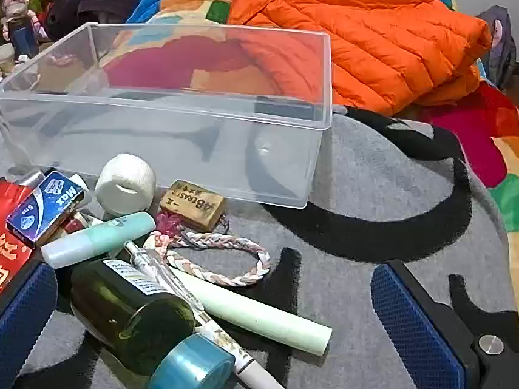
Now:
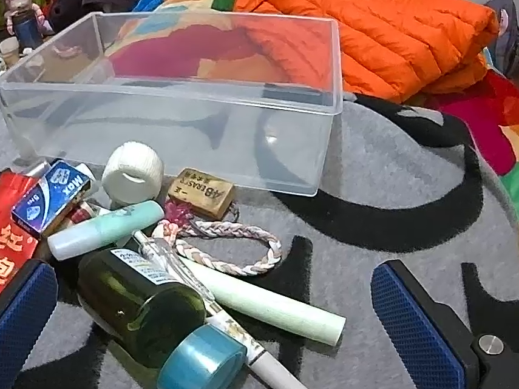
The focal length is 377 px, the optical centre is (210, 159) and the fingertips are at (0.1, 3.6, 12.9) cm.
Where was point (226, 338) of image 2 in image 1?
[215, 348]
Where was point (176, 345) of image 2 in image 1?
[166, 353]
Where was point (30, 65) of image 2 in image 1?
[26, 74]
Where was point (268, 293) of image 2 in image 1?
[257, 303]
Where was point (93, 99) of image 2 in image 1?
[87, 110]
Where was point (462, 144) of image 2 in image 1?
[451, 157]
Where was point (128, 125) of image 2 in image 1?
[122, 137]
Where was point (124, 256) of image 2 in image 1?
[116, 266]
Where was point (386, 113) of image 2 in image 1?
[376, 126]
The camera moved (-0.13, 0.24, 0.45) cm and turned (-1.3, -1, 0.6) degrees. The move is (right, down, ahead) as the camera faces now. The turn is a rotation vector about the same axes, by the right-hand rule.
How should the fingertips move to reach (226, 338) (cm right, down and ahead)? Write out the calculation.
Same point in image 1: (215, 348)
Lens distortion: too large to triangulate
Estimated depth ≈ 14.1 cm
Right of the camera ≈ 0.6 cm
Down from the camera ≈ 7.3 cm
Offset = (right, down, depth) − fingertips = (0.6, 7.3, 14.1) − (0.1, 3.6, 12.9) = (0.5, 3.7, 1.2) cm
Between the fingers? no
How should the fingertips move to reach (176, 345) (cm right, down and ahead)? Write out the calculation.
Same point in image 1: (166, 353)
Lens distortion: too large to triangulate
Estimated depth ≈ 14.1 cm
Right of the camera ≈ -1.4 cm
Down from the camera ≈ 7.6 cm
Offset = (right, down, depth) − fingertips = (-1.4, 7.6, 14.1) − (0.1, 3.6, 12.9) = (-1.5, 4.0, 1.2) cm
Between the fingers? no
